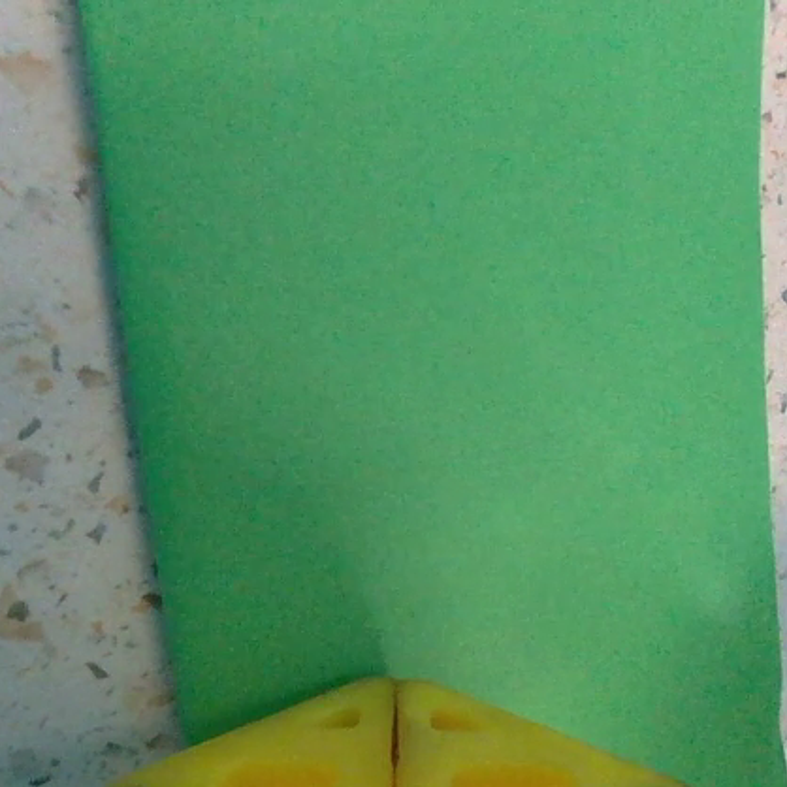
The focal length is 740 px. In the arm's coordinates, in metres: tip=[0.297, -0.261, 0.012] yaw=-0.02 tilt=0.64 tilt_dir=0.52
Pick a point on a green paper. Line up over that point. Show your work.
Green paper: pixel (435, 245)
Going straight down, the gripper lands at: (387, 715)
Gap right in the picture ~ 0.006 m
Gap up in the picture ~ 0.059 m
Picture right, in the arm's axes = (cos(yaw), sin(yaw)) = (cos(-0.02), sin(-0.02)) = (1.000, -0.020)
Picture up, in the arm's axes = (-sin(yaw), cos(yaw)) = (0.020, 1.000)
Move = gap right * picture right + gap up * picture up = 0.006 * (1.000, -0.020) + 0.059 * (0.020, 1.000) = (0.007, 0.059) m
Goal = tip + move = (0.297, -0.261) + (0.007, 0.059) = (0.304, -0.202) m
Length of the move = sqrt(0.007**2 + 0.059**2) = 0.059 m
Lined up before the move (within 0.02 m)? 0.059 >= 0.02, so no
